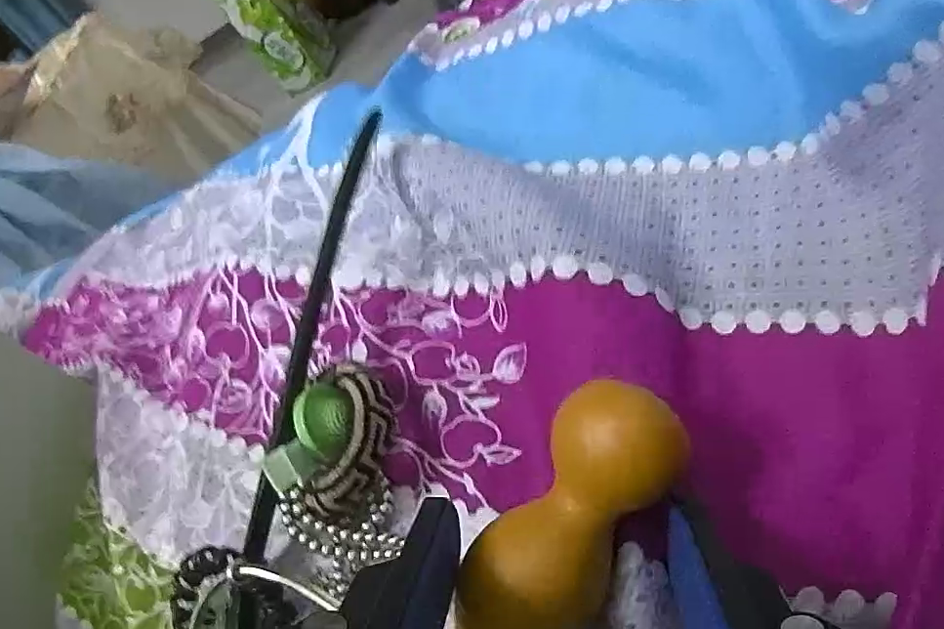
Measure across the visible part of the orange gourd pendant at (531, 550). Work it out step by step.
Physical size ≈ 2.6 cm
Edge pixels: (489, 523), (606, 598)
Size in pixels = sqrt((606 - 489)^2 + (598 - 523)^2) = 139 px
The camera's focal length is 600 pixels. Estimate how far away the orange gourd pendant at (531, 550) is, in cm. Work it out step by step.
Depth = focal length * physical size / size in pixels = 600 * 2.6 / 139 = 11.2 cm
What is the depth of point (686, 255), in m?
0.148
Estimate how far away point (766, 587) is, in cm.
8.7
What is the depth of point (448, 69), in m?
0.211
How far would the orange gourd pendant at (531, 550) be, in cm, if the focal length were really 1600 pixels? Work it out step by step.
Depth = focal length * physical size / size in pixels = 1600 * 2.6 / 139 = 29.9 cm
